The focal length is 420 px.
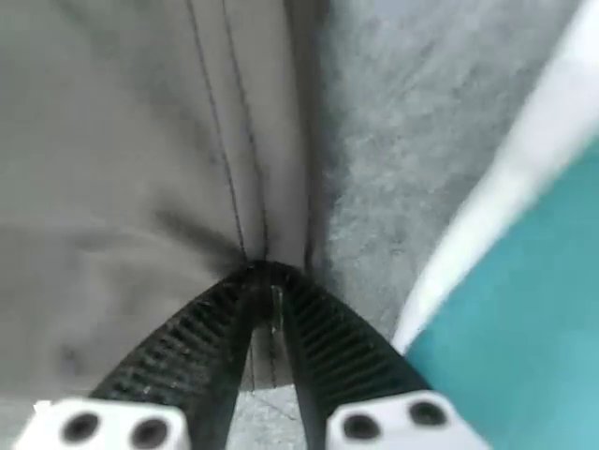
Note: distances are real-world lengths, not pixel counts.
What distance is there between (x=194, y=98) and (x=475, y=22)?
74 mm

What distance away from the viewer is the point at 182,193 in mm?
126

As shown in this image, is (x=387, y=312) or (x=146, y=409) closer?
(x=146, y=409)

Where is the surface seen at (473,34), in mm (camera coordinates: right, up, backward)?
(41, 47, -105)

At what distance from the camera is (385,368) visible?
91mm

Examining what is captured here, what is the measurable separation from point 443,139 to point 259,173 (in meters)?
0.05

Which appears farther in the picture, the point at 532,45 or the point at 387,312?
the point at 387,312

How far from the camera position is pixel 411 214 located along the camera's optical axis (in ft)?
0.42

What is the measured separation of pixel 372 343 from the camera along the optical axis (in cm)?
9.9

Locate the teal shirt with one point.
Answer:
(524, 328)

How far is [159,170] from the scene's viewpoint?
123 millimetres

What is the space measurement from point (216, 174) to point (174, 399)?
6.4 cm

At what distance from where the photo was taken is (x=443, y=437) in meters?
0.07

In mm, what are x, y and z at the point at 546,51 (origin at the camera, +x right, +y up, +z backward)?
(58, 43, -103)

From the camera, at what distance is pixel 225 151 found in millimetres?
120

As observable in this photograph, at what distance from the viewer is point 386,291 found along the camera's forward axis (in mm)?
143

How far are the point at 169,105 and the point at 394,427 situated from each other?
95 millimetres

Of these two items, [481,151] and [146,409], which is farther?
[481,151]
